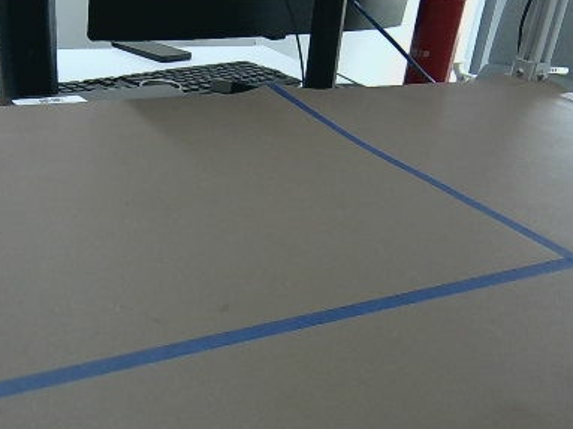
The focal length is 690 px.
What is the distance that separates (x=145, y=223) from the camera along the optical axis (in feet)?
1.43

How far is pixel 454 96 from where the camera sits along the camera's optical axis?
835 mm

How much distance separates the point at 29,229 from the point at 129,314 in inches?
4.39

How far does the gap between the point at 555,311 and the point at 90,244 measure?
268 mm

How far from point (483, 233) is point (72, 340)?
0.29m

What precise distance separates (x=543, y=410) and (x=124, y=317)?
0.20 m

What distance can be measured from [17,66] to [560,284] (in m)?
0.62

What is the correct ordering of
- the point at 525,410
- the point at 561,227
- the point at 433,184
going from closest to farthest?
the point at 525,410 < the point at 561,227 < the point at 433,184

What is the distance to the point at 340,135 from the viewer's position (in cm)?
65.0

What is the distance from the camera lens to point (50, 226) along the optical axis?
0.41 m

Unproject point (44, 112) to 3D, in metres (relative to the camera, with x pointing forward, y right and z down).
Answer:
(0.616, -0.221, -0.093)

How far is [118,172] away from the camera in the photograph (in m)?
0.51

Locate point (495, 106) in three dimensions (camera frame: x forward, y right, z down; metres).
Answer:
(0.810, 0.233, -0.120)

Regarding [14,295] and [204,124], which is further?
[204,124]

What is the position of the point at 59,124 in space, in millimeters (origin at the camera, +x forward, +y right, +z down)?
(589, -197, -78)

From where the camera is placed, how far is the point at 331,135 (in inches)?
25.46

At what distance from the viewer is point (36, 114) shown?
60.9 cm

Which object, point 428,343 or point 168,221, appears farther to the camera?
point 168,221

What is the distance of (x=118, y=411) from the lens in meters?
0.27

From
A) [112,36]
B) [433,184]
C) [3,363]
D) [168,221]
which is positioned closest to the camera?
[3,363]

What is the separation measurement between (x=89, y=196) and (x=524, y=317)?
0.28 metres

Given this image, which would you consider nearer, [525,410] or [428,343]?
[525,410]

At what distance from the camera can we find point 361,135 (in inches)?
25.83
